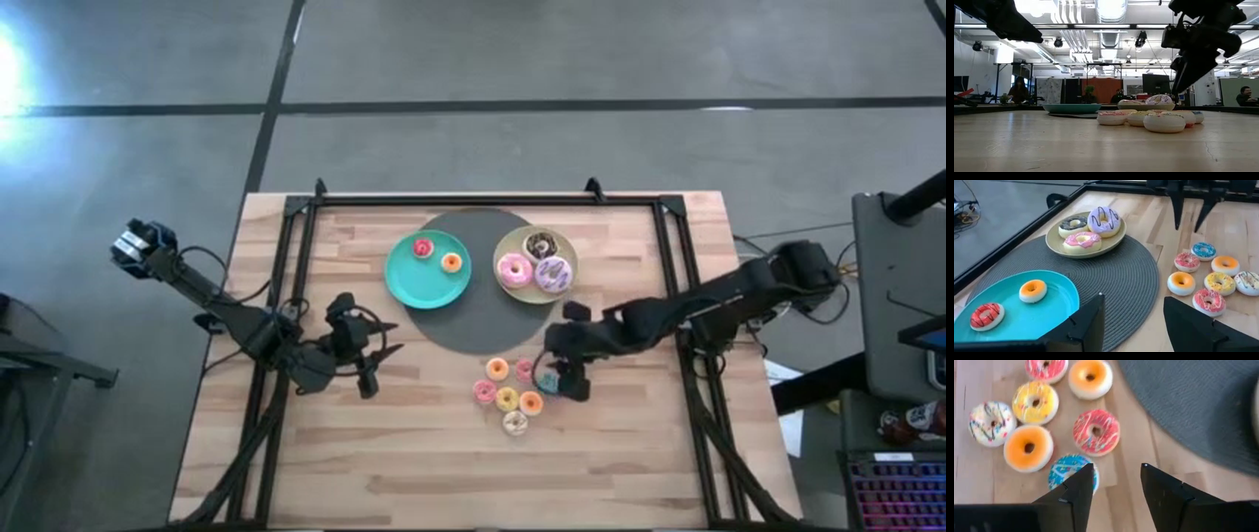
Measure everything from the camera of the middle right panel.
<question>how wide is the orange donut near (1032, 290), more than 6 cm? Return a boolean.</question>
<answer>False</answer>
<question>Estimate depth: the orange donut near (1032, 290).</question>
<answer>Somewhere near 34.2 cm.</answer>
